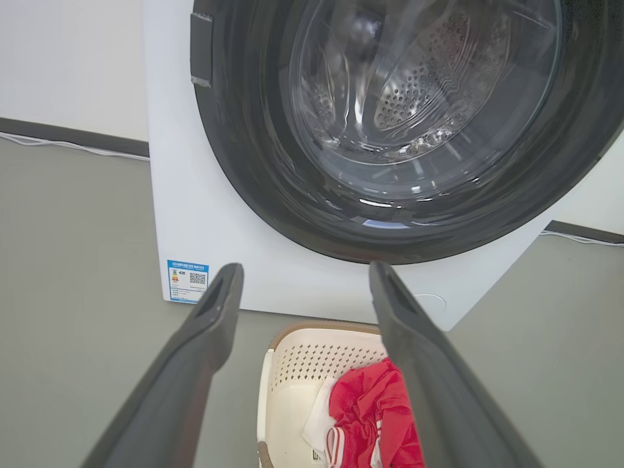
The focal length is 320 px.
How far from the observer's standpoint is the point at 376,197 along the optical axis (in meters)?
0.449

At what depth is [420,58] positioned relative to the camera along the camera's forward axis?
379mm

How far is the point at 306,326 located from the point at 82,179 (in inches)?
29.22

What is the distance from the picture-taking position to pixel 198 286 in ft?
1.860

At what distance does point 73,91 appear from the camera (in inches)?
33.08

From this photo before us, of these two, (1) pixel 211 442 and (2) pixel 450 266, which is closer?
(1) pixel 211 442

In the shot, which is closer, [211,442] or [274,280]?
[211,442]

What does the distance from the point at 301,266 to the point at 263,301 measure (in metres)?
0.120

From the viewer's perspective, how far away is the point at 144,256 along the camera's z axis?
2.248 feet

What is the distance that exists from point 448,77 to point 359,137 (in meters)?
0.132

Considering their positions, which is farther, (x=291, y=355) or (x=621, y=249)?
(x=621, y=249)

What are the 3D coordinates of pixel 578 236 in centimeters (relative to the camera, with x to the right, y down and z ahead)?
(97.3, 0.9, 114.5)

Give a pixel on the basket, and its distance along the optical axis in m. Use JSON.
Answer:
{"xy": [301, 364], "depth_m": 0.532}

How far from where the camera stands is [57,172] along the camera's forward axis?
819 mm

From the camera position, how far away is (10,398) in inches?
17.60

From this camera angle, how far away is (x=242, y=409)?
1.663 feet

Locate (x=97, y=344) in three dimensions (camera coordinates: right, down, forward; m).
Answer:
(-0.362, 0.187, 0.531)

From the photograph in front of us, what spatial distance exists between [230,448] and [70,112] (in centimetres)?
96.6
